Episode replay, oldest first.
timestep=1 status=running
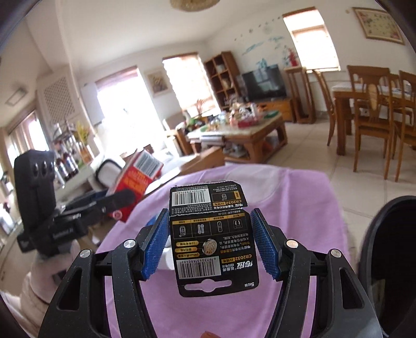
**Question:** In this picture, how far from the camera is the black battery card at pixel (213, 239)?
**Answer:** 0.10 meters.

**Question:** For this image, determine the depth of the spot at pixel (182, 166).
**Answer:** 1.20 meters.

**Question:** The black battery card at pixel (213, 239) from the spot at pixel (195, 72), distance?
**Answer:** 4.72 meters.

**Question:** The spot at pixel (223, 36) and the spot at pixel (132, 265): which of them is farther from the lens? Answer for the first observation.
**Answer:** The spot at pixel (223, 36).

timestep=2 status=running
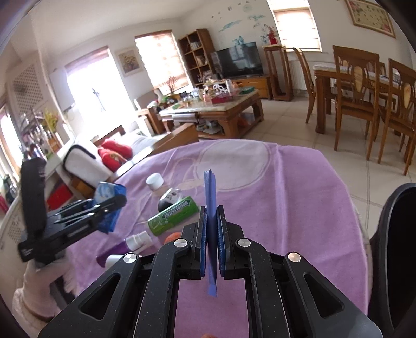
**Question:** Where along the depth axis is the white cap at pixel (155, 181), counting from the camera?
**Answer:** 0.33 meters.

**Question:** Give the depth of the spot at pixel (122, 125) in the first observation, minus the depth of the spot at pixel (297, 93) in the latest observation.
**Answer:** 0.50 meters.

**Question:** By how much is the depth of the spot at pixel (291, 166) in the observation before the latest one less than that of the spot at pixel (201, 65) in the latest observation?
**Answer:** 1.80 meters.

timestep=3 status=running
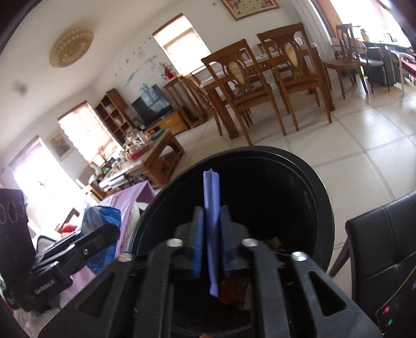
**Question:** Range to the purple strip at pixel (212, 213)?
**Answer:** 0.11 meters.

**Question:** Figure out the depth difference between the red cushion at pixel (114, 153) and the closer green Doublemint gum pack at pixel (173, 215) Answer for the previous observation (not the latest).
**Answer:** 0.93 meters.

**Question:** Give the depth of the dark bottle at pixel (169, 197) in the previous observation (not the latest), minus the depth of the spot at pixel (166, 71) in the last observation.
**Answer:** -2.42 meters.

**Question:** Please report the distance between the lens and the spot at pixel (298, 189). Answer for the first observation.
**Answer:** 0.29 meters.

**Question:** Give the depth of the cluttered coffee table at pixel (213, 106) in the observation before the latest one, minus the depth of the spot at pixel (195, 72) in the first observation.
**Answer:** -2.13 meters.

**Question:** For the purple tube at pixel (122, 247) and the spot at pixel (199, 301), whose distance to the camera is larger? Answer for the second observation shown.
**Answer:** The purple tube at pixel (122, 247).

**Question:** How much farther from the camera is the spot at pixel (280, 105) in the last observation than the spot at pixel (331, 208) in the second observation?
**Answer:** 1.88 meters.

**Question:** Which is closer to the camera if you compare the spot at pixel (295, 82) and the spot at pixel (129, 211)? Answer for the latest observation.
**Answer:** The spot at pixel (129, 211).

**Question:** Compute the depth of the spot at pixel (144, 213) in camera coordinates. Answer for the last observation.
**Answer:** 0.27 meters.

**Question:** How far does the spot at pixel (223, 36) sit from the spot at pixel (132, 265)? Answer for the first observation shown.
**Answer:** 4.92 meters.

